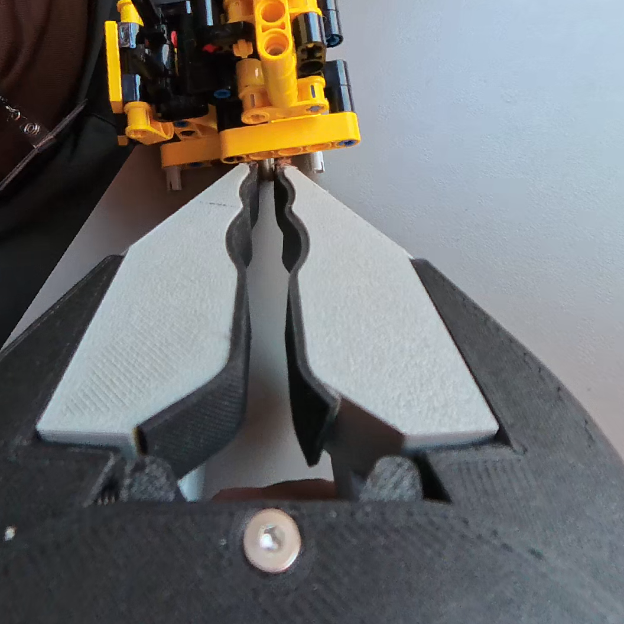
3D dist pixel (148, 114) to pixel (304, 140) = 4.3 cm
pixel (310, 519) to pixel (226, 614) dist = 1.2 cm
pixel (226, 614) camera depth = 5.1 cm
